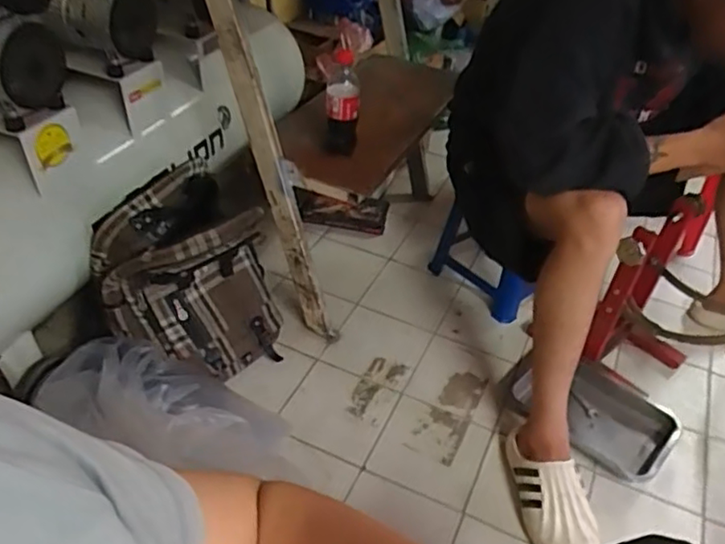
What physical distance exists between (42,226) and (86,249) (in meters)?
0.09

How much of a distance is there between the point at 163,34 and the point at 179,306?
0.51m

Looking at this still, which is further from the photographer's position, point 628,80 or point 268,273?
point 268,273

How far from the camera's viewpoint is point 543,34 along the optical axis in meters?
0.98

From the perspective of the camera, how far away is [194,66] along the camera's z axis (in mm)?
1253

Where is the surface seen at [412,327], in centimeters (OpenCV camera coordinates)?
(11.1, 12.3, 139.1)

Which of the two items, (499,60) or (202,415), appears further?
(499,60)

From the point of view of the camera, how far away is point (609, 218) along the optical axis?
94.0 centimetres

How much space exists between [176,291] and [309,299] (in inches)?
10.99

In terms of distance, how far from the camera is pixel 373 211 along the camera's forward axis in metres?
1.63

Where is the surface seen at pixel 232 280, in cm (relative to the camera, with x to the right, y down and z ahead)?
(-24.7, 1.6, 119.9)

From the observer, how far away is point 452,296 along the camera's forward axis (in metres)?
1.47

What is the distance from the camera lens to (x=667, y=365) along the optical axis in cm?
135.6

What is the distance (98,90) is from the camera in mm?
1034

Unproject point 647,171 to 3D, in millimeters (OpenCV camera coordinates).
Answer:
(420, -148, 926)

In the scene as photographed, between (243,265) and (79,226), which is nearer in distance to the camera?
(79,226)

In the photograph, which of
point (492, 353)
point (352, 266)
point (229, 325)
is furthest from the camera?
point (352, 266)

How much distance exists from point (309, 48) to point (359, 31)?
0.16m

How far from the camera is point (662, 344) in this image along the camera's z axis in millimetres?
1343

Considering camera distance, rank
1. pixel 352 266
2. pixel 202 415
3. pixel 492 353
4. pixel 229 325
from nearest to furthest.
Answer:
pixel 202 415, pixel 229 325, pixel 492 353, pixel 352 266

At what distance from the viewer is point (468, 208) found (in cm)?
132.8

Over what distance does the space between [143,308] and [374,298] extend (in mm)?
545

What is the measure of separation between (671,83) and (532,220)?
13.08 inches
